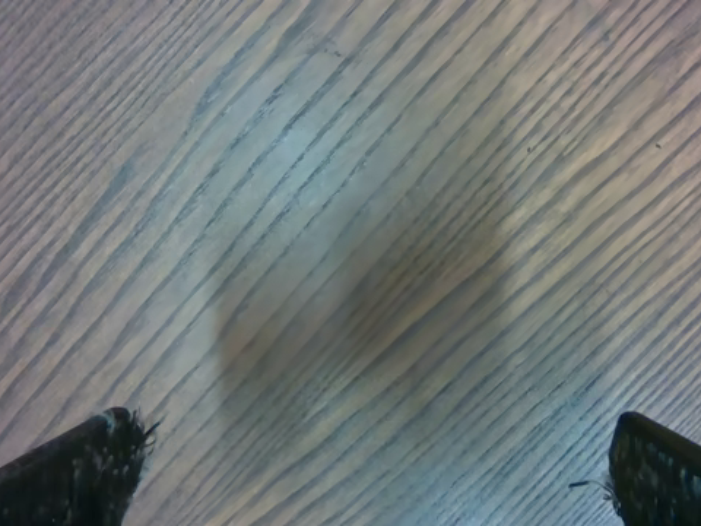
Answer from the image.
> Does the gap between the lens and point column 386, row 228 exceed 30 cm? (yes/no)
No.
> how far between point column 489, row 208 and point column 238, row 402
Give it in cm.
12.6 cm.
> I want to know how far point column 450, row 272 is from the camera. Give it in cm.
18.6 cm.
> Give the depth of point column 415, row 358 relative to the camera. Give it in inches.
7.4 in.
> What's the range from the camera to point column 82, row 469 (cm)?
7.8 cm.
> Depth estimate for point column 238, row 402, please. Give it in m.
0.193 m.
